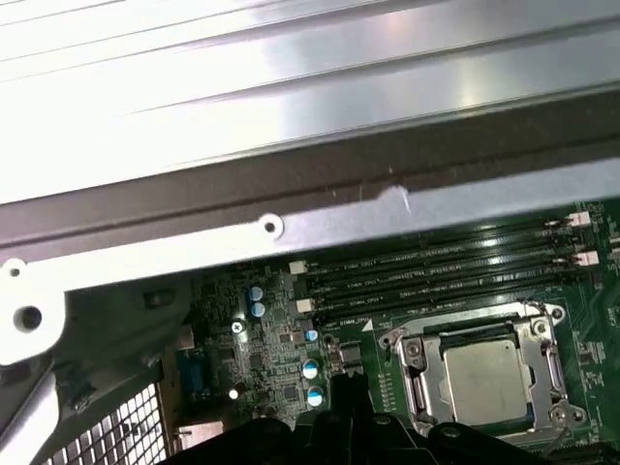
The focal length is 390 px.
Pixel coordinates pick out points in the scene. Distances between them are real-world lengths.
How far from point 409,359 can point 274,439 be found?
130 mm

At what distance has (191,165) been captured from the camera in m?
0.071

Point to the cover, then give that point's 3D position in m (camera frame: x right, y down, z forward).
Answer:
[547, 363], at (0.128, 0.066, 0.203)

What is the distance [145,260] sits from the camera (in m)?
0.072

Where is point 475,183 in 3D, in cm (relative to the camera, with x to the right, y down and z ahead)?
(3.0, -1.0, 6.9)

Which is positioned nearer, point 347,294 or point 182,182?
point 182,182

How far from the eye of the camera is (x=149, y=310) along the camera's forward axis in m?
0.135

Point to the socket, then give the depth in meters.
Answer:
[392, 341], 0.213 meters

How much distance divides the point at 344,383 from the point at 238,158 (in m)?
0.095

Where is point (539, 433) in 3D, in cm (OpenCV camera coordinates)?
(12.5, 10.5, 20.5)

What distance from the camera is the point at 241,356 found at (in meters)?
0.220

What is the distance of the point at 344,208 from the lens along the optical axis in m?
0.070

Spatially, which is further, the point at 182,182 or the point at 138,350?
the point at 138,350

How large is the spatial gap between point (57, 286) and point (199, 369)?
153 mm

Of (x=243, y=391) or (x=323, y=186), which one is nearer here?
(x=323, y=186)

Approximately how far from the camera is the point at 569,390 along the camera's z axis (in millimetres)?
208

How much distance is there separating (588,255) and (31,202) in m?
0.230

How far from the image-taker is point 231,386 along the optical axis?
0.219m

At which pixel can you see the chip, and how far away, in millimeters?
(484,379), 203 millimeters

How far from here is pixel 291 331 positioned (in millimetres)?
219
